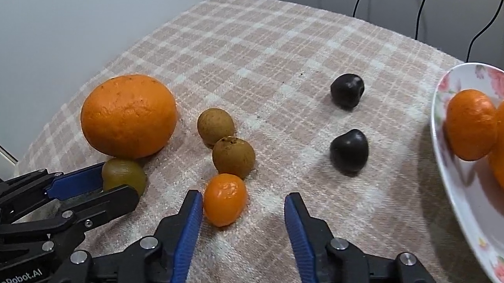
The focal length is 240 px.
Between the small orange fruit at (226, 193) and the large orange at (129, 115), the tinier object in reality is the small orange fruit.
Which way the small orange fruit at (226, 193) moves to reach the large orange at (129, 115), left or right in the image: left.
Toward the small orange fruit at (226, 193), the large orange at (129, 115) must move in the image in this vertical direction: down.
